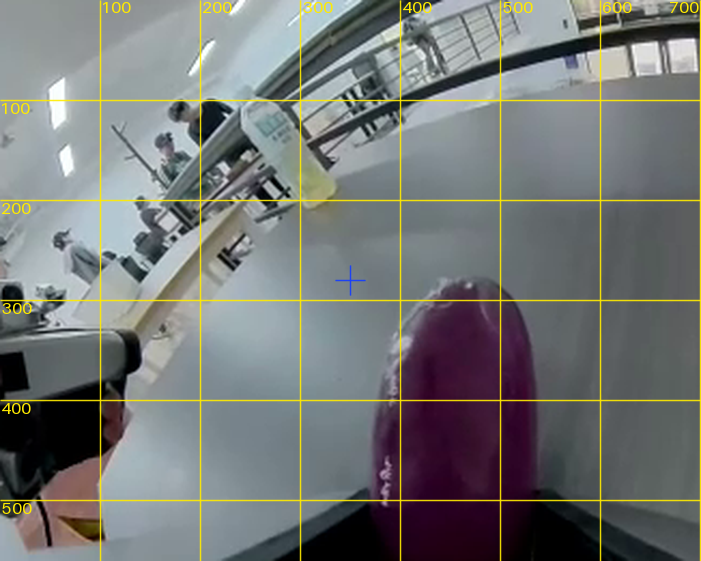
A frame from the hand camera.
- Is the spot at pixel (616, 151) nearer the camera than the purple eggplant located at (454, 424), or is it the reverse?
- the purple eggplant located at (454, 424)
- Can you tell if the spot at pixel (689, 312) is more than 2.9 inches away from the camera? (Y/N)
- Y
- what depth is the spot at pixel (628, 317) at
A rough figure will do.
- 5 inches
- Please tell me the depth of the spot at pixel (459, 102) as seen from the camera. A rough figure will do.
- 172 inches
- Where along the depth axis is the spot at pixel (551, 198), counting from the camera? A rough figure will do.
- 9 inches
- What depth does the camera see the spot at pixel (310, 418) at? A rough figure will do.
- 9 inches
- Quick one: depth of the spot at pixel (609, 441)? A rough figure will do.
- 4 inches
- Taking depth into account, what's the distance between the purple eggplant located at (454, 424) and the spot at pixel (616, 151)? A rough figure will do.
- 12 inches
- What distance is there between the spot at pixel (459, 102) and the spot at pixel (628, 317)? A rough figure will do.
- 205 inches
